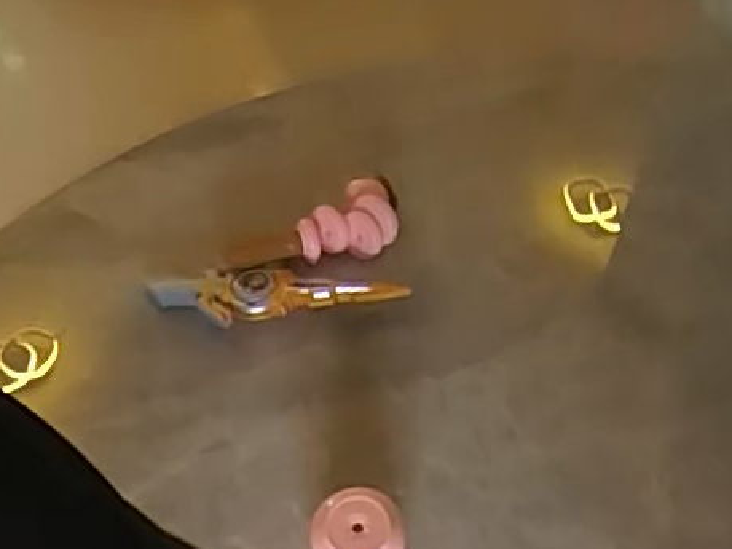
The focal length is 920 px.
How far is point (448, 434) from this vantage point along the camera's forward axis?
0.810 metres

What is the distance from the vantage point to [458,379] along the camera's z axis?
2.724 feet

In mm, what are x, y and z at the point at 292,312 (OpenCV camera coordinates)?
(-70, 35, 870)

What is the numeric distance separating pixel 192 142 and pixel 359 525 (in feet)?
1.648

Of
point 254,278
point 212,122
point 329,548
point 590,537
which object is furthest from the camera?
point 212,122

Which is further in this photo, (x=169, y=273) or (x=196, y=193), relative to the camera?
(x=196, y=193)

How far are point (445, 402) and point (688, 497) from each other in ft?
0.702

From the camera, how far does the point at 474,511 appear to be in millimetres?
780

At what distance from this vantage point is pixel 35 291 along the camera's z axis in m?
0.901

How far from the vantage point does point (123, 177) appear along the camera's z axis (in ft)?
3.276

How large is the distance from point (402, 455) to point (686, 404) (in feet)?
0.823

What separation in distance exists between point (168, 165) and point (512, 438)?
48.8 centimetres

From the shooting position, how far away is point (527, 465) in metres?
0.795

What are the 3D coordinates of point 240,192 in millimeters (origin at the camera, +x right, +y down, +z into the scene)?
(-143, -93, 1046)

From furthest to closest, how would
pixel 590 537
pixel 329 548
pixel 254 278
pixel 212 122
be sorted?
pixel 212 122 → pixel 254 278 → pixel 590 537 → pixel 329 548

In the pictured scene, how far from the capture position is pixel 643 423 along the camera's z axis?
0.800 m

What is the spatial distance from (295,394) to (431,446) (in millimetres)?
132

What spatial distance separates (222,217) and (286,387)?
11.17 inches

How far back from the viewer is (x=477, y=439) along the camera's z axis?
807mm

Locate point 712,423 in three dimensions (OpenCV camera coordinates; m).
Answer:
(0.296, 0.128, 0.800)

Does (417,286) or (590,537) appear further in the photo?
(417,286)

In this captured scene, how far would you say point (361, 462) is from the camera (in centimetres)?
77.2

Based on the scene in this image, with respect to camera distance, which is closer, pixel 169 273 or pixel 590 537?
pixel 590 537
